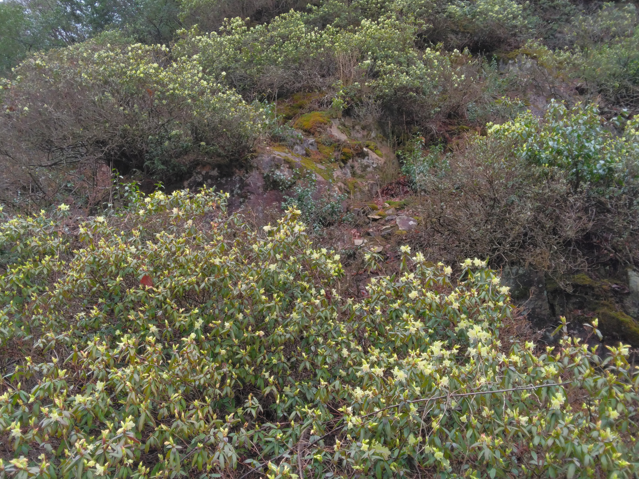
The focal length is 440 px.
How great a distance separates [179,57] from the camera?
7704 millimetres

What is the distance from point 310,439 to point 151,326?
3.96ft

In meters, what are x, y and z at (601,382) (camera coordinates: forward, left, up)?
(2.17, -1.33, -0.67)

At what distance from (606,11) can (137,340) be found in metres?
11.7

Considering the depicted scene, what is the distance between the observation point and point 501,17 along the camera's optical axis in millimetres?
9129

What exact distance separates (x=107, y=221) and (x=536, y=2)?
38.8ft

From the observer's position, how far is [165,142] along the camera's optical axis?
6109 mm

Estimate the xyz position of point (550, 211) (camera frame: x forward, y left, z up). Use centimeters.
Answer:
(449, -228, 28)

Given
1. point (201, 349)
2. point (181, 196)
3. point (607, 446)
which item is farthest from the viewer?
point (181, 196)

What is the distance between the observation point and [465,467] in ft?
6.92

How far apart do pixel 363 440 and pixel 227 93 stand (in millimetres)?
5639

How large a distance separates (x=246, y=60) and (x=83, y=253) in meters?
6.03

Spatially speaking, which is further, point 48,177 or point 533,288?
point 48,177

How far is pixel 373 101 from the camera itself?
7747 millimetres

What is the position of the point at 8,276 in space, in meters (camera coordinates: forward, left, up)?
(3.35, 2.46, -0.29)

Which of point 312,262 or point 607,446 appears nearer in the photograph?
point 607,446

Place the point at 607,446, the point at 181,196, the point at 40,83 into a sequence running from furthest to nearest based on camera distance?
the point at 40,83, the point at 181,196, the point at 607,446

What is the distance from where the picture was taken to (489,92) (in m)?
8.09

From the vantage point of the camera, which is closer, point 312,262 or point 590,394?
point 590,394

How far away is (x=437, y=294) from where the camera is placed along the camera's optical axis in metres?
3.23

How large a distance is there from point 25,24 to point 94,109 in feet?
38.7

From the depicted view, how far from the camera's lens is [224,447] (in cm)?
215

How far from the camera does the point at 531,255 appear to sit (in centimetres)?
447
